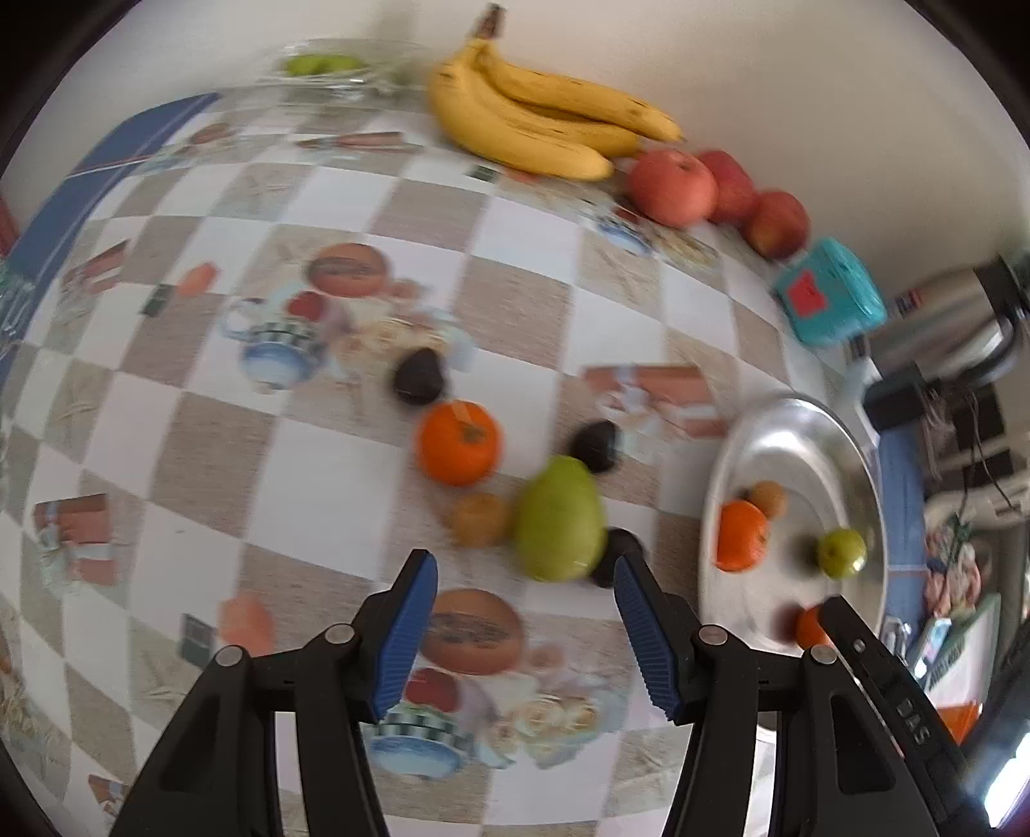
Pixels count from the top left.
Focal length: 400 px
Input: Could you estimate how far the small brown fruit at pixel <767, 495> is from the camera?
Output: 20.9 cm from the camera.
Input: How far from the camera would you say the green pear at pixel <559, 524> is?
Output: Roughly 15.2 cm.
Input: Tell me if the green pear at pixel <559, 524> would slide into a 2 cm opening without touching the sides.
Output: No.
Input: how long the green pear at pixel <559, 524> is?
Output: About 5.3 cm, I think.
